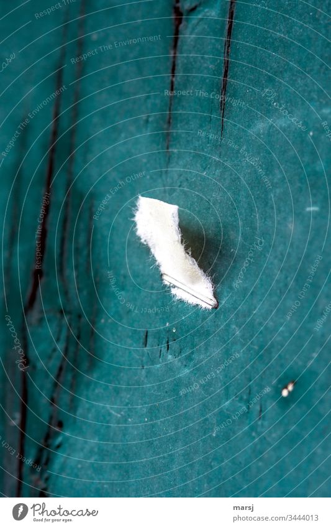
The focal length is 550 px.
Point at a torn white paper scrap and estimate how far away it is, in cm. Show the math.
Location: (172, 252)
Edges: (140, 196), (204, 307)
Apparent size = √((204 - 140)² + (307 - 196)²) = 128 px
Real size ≈ 2.1 cm
Depth = focal length × real size / apparent size = 550 × 2.1 / 128 = 9.0 cm
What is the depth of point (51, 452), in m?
0.09
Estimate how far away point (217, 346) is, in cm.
9.2
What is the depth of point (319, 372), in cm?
9.2
